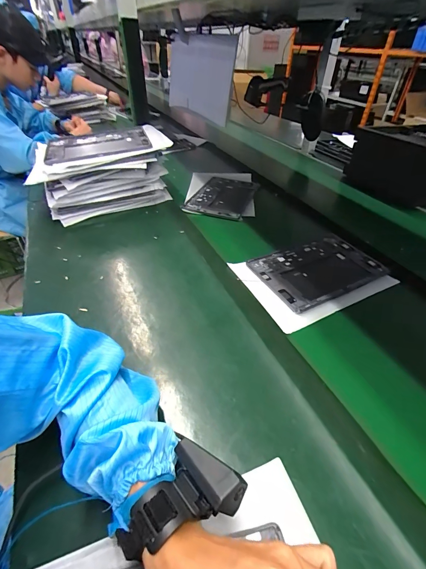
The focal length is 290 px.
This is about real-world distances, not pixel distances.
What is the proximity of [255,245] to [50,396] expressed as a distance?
1.756ft

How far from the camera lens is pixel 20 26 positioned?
3.352ft

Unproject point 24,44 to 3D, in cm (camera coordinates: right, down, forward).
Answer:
(-69.7, -88.7, 105.7)

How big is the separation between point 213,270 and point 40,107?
1546 millimetres

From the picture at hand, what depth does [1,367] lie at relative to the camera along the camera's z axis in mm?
248

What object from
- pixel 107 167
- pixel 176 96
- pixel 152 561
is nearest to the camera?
pixel 152 561

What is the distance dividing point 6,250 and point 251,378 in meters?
1.836

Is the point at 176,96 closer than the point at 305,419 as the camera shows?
No

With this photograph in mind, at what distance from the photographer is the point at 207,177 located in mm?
1018

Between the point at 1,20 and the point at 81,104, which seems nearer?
the point at 1,20

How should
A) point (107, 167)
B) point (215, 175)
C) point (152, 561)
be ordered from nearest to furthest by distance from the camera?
point (152, 561), point (107, 167), point (215, 175)

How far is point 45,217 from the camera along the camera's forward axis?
73.6 centimetres

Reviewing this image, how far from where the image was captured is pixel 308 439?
1.118 ft

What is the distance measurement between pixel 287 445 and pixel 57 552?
0.830 feet

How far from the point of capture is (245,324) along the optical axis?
0.475 m

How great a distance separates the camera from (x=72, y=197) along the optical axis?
2.371ft

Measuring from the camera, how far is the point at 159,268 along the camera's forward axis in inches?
24.17

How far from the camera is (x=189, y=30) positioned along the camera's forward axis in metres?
1.144

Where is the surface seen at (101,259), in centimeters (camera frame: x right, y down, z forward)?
(-24.5, -5.5, 62.6)

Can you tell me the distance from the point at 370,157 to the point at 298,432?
3.037ft

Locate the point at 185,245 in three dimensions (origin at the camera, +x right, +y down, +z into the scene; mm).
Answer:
(-64, -90, 664)

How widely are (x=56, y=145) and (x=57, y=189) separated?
0.489ft

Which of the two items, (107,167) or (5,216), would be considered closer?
(107,167)
